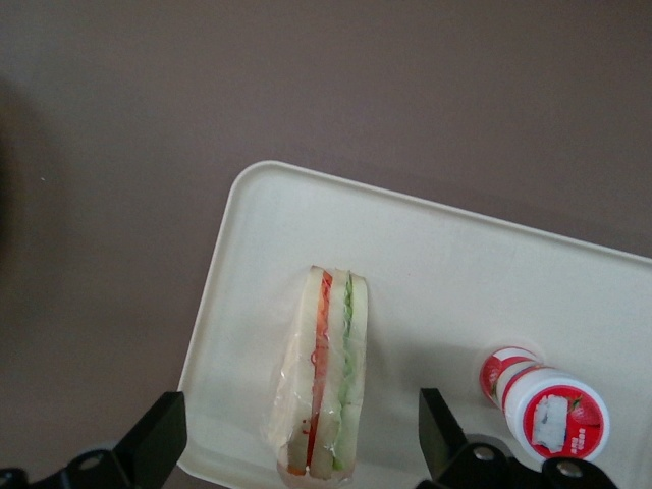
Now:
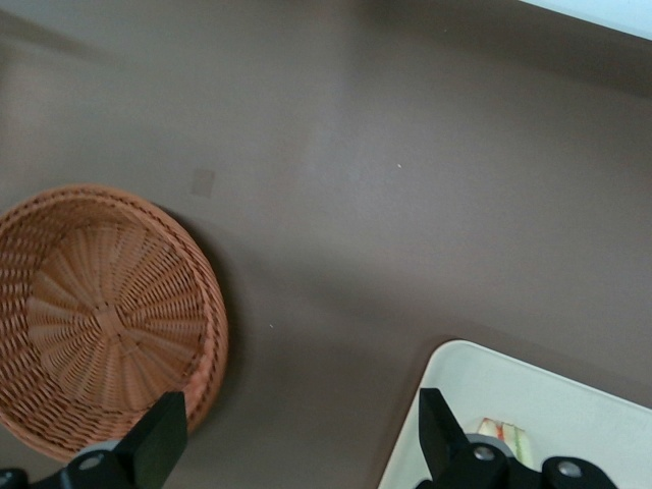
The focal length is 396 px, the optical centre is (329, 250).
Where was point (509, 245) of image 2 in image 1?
[321, 41]
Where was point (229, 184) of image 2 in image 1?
out of view
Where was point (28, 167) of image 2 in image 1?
out of view
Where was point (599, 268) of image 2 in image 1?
[433, 57]
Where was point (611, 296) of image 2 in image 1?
[452, 91]
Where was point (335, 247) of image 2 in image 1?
[113, 70]
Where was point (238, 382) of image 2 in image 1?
[6, 256]
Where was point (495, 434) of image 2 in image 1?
[320, 280]
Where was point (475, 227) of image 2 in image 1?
[278, 25]
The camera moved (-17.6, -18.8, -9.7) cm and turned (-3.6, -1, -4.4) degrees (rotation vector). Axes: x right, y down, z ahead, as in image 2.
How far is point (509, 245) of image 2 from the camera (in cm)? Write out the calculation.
Same point in image 1: (321, 41)
Lens distortion: small
Corrected for the turn = (321, 41) rotated by (3.6, 1, 4.4) degrees = (345, 8)
Shift in y = 8 - 245 = -237 px
Pixels from centre = 8 - 250 = -242 px
Depth = (focal length · move down - pixels from centre · move ahead) / shift = (396 · (-18.8) - (-242) · (-9.7)) / (-237) = (-7444.8 - 2347.4) / (-237) = -9792.2 / (-237) = 41.3 cm
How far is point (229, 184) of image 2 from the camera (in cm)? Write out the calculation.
Same point in image 1: out of view, so can't triangulate
Depth by eye ≈ 43.8 cm
